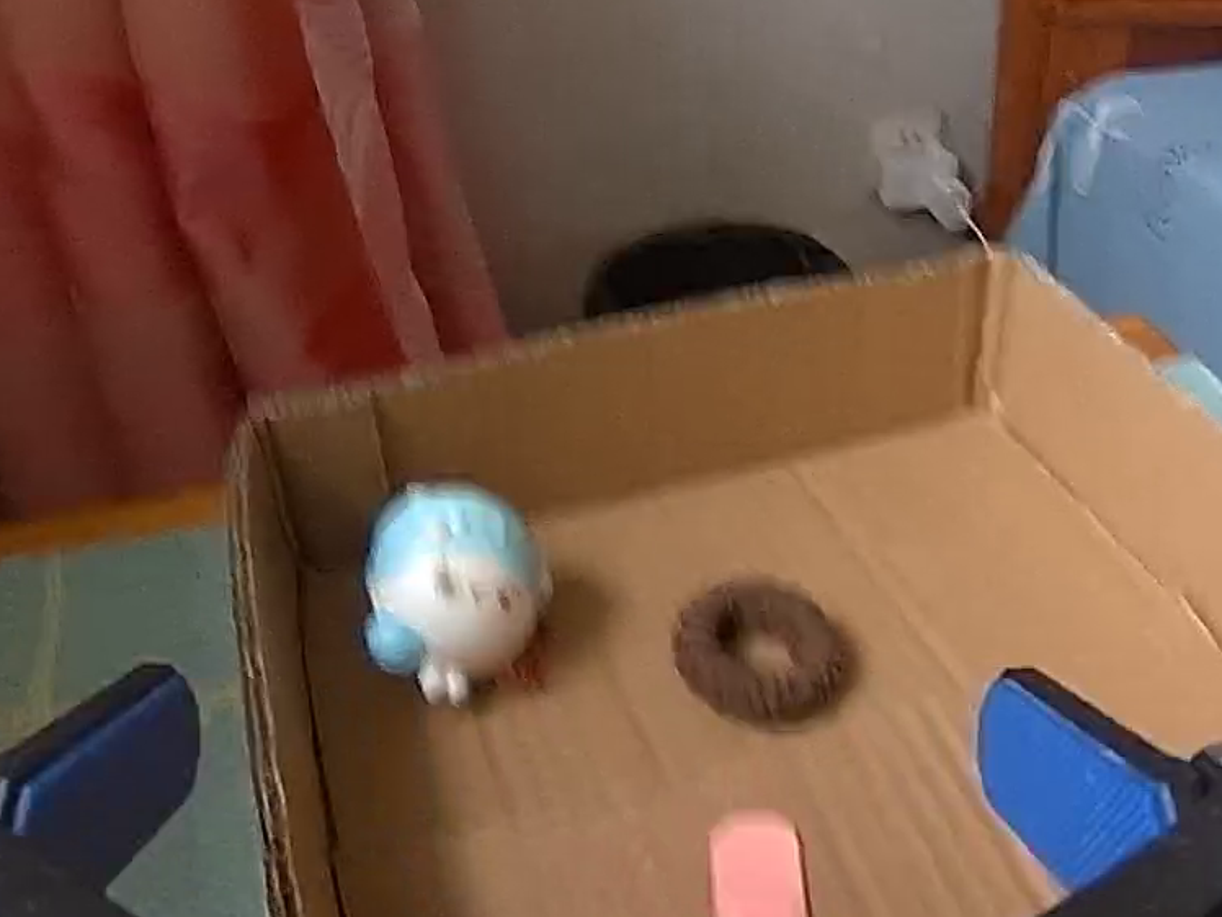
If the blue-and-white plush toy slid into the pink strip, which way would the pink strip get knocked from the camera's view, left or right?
Right
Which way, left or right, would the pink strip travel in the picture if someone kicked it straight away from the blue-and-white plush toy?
Right
